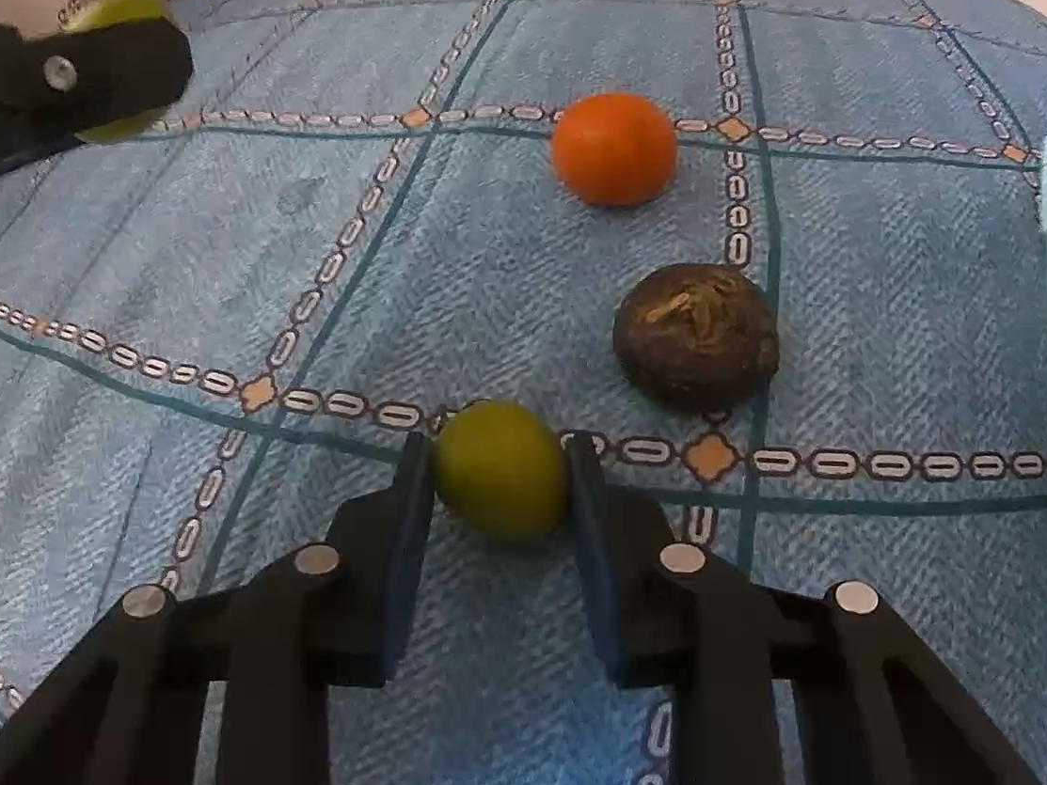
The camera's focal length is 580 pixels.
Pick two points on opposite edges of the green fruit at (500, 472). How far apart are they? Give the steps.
Physical size ≈ 2.9 cm
Edges: (500, 400), (500, 539)
Size in pixels = 539 - 400 = 139 px
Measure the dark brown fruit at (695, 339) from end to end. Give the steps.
Physical size ≈ 3.5 cm
Edges: (695, 264), (695, 411)
Size in pixels = 411 - 264 = 147 px
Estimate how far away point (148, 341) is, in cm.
17.9
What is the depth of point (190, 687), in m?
0.06
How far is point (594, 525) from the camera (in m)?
0.09
